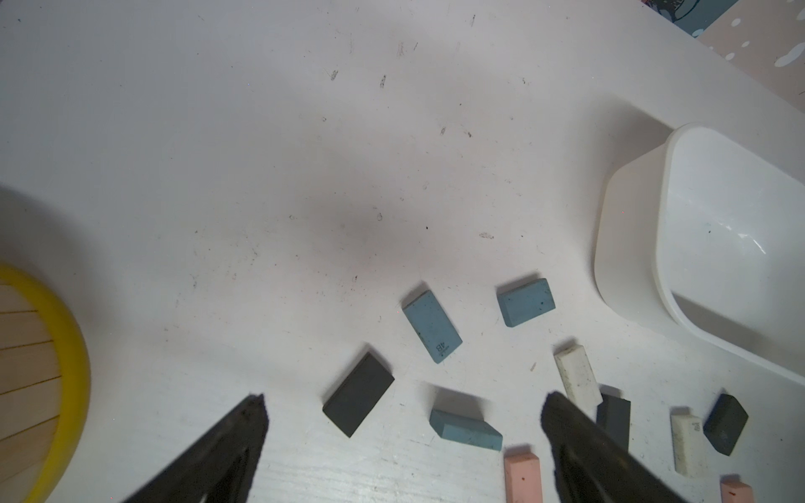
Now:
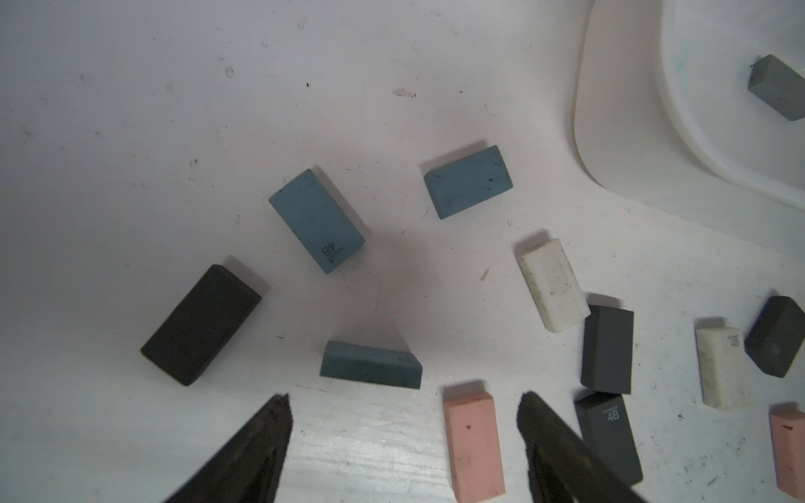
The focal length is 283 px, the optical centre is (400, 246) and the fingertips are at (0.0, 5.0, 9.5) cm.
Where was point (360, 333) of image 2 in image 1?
[451, 404]
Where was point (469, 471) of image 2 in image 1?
out of view
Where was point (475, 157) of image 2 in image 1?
[532, 286]
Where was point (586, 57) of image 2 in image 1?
[603, 219]
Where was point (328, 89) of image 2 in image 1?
[439, 231]
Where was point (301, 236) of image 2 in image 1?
[423, 337]
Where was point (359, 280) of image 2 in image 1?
[453, 366]
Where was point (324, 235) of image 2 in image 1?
[438, 337]
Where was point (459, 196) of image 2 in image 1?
[522, 313]
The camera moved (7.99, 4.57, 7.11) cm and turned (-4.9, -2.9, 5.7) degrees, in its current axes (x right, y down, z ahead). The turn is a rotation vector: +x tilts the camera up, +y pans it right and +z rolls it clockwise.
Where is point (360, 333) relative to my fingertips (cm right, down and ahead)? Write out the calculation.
In image 1: (451, 404)
Lens distortion: small
Without the rotation = (451, 404) rotated by (4.9, 2.9, -5.7) degrees = (477, 369)
Shift in x = 477 - 360 = 117 px
Pixels from centre = 477 - 400 = 77 px
Depth = (focal length · move right - pixels from centre · move ahead) / shift = (283 · 7.99 - 77 · 7.11) / 117 = (2261.17 - 547.47) / 117 = 1713.7 / 117 = 14.6 cm
Right of the camera ≈ -2.1 cm
Down from the camera ≈ 4.2 cm
From the fingertips = (right, down, depth) - fingertips = (-2.1, 4.2, 14.6) - (0.0, 5.0, 9.5) = (-2.1, -0.8, 5.1) cm
Between the fingers? no
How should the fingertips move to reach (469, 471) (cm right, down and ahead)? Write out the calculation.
In image 1: out of view, so can't triangulate
Estimated depth ≈ 13.9 cm
Right of the camera ≈ 3.4 cm
Down from the camera ≈ 10.4 cm
From the fingertips = (right, down, depth) - fingertips = (3.4, 10.4, 13.9) - (0.0, 5.0, 9.5) = (3.4, 5.4, 4.4) cm
Between the fingers? no
